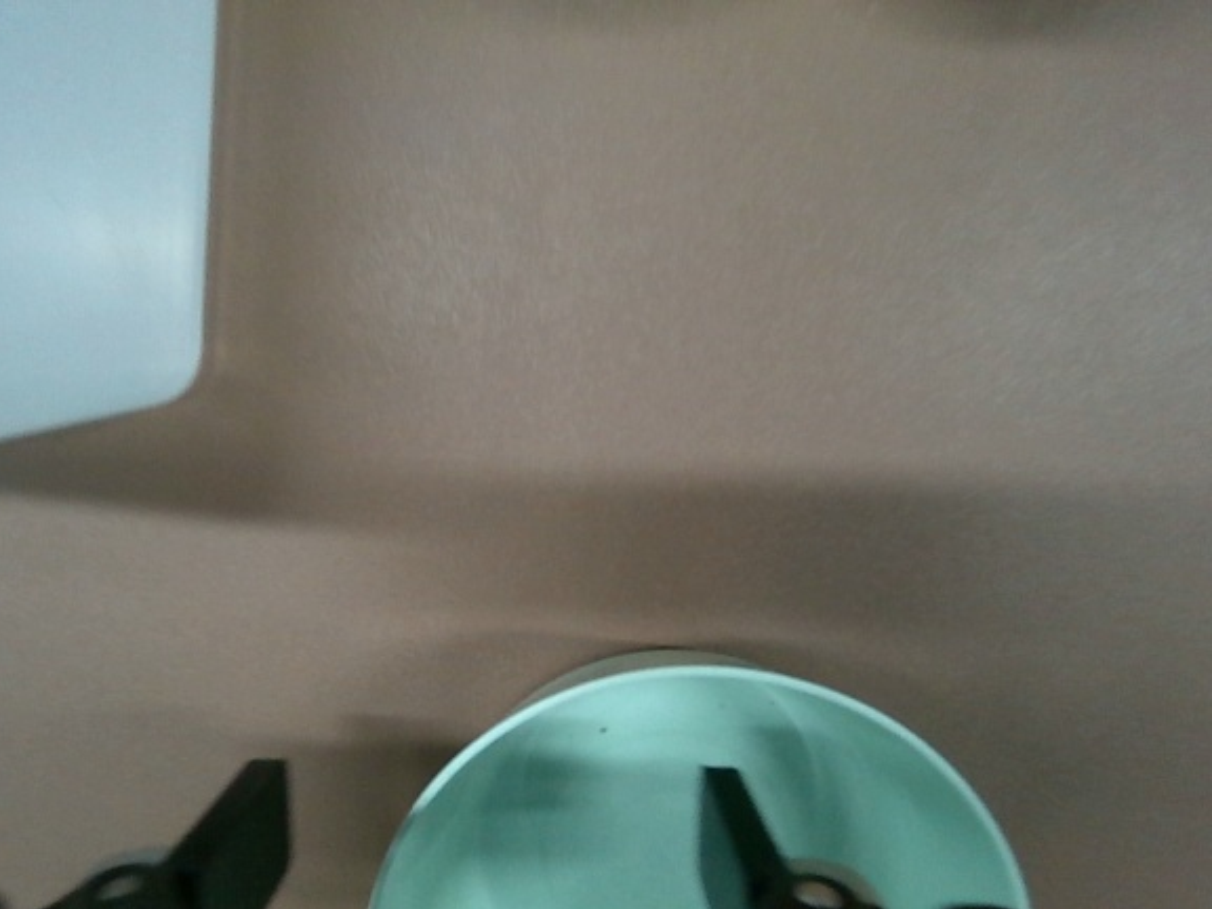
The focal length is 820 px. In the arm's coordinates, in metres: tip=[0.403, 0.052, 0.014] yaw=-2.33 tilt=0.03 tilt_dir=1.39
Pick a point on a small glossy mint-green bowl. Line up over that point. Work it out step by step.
Small glossy mint-green bowl: at (541, 884)
Going straight down, the gripper lands at: (502, 778)
Error right in the image ≈ 0.009 m
Error up in the image ≈ -0.026 m
Image right, in the arm's axes = (cos(yaw), sin(yaw)) = (cos(-2.33), sin(-2.33)) = (-0.688, -0.725)
Image up, in the arm's axes = (-sin(yaw), cos(yaw)) = (0.725, -0.688)
Move = error right · image right + error up · image up = 0.009 · (-0.688, -0.725) + (-0.026) · (0.725, -0.688) = (-0.025, 0.011) m
Goal = tip + move = (0.403, 0.052) + (-0.025, 0.011) = (0.378, 0.063) m
Length of the move = √((-0.025)² + 0.011²) = 0.027 m
Already lined up (within 0.02 m)? 0.027 ≥ 0.02, so no
